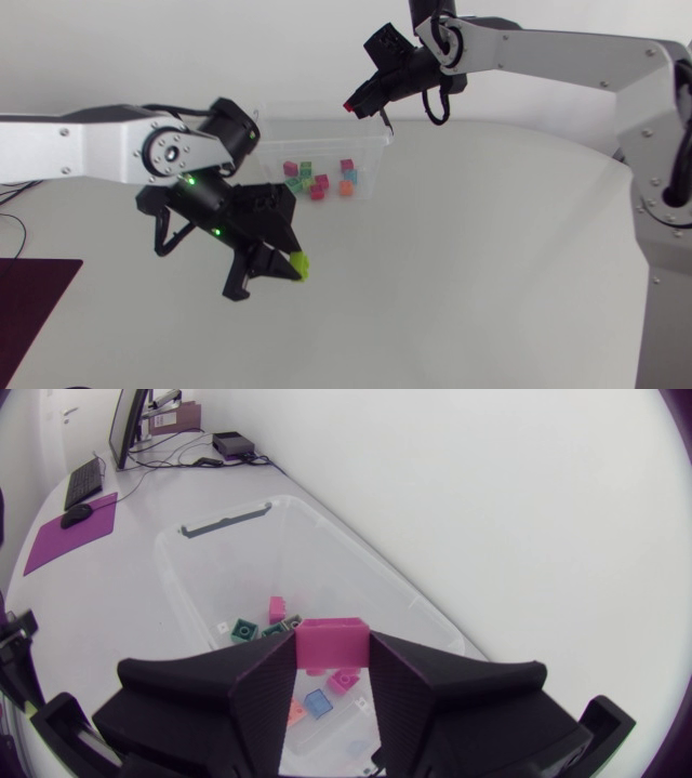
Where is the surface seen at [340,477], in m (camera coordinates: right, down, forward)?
(0.010, -0.241, 0.598)

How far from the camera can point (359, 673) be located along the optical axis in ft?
1.07

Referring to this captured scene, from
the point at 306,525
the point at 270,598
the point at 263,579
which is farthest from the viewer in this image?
the point at 270,598

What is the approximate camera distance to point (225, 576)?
30.8cm

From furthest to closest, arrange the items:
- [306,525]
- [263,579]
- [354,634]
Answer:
1. [263,579]
2. [306,525]
3. [354,634]

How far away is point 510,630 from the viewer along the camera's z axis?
0.37 meters

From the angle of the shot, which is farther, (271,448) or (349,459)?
(271,448)

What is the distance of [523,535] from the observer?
31.2cm

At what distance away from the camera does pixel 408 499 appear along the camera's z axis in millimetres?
470

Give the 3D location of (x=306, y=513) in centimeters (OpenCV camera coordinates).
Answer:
(-3.7, -7.1, 29.6)

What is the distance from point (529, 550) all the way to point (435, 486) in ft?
0.68

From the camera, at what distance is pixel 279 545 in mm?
339

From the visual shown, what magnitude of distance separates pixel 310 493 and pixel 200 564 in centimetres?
50.4

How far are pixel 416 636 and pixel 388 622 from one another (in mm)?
36

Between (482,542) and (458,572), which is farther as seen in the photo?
(458,572)

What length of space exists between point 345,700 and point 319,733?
62 mm

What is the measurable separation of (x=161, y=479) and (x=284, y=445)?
1.425 feet

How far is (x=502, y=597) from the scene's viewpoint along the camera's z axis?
0.37m

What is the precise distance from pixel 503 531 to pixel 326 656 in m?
0.38

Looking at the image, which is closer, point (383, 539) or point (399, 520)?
point (399, 520)

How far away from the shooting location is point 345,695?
31.0cm

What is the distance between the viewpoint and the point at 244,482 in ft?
2.24

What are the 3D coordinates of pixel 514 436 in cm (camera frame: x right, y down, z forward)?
(27.7, -20.8, 26.3)
